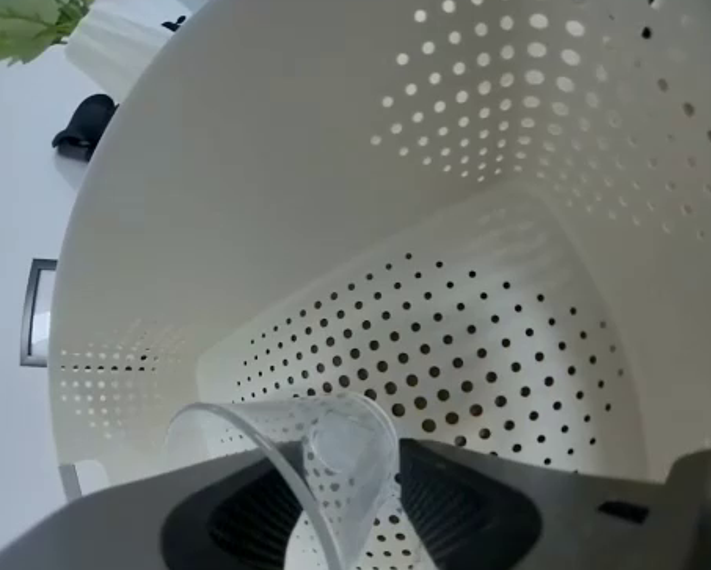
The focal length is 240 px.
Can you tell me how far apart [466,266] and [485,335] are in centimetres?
7.0

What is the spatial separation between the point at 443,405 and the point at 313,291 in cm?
18.8

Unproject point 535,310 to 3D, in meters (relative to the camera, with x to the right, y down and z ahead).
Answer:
(0.168, 0.018, 0.191)

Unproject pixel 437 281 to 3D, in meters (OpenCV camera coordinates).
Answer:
(0.082, -0.004, 0.233)

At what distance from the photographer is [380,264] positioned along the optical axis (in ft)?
0.854

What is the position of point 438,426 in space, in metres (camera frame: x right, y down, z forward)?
(0.079, 0.128, 0.188)

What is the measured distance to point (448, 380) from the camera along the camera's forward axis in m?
0.200

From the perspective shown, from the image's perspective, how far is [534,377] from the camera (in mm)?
173

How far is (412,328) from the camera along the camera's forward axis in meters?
0.230

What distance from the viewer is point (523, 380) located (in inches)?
6.93

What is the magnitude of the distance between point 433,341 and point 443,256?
0.087 meters

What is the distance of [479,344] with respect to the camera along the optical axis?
201 mm

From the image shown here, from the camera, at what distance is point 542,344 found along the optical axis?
18.0 centimetres

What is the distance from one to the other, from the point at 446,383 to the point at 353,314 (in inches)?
4.66

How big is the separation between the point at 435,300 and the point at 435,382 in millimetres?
79

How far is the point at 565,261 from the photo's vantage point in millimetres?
191

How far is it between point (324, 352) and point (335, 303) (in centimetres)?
5.6

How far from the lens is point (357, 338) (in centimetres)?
24.5
